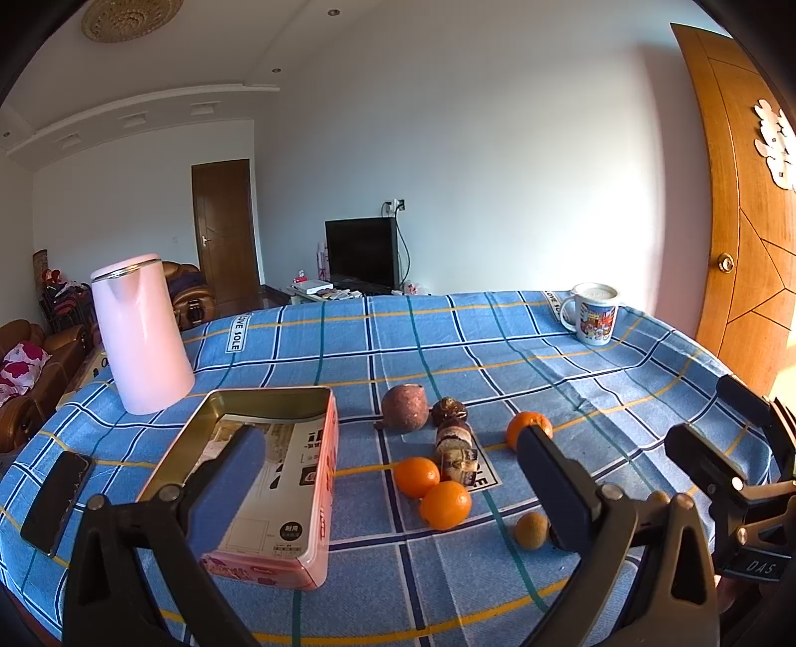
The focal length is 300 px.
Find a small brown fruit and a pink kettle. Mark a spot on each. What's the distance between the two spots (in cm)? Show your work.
Small brown fruit: pixel (404, 405), depth ≈ 29.1 cm
Pink kettle: pixel (150, 367), depth ≈ 32.5 cm
Offset in the image plane ≈ 34.6 cm
Depth offset = 32.5 - 29.1 = 3.4 cm
Total distance = √(offset in the image plane² + depth offset²) = √(34.6² + 3.4²) = 34.8 cm
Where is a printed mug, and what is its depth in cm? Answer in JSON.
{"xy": [595, 299], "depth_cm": 43.7}
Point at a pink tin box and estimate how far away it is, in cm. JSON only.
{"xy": [274, 542], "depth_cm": 18.3}
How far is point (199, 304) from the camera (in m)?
2.775
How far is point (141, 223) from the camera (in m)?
2.750
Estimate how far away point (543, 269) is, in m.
1.225
